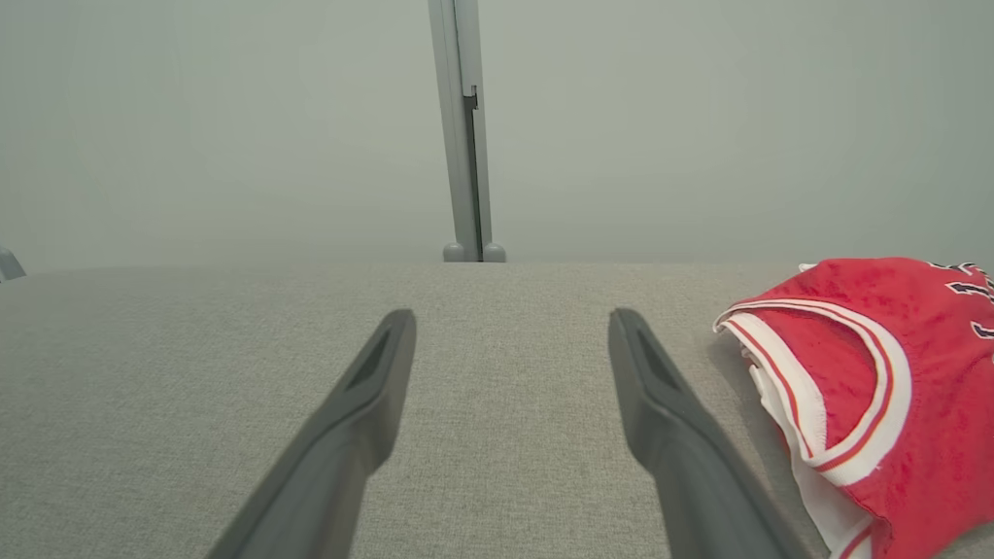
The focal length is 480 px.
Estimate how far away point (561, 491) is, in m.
0.266
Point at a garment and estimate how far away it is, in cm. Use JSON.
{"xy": [937, 433], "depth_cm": 24.2}
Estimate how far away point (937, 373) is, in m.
0.255
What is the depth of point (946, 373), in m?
0.254
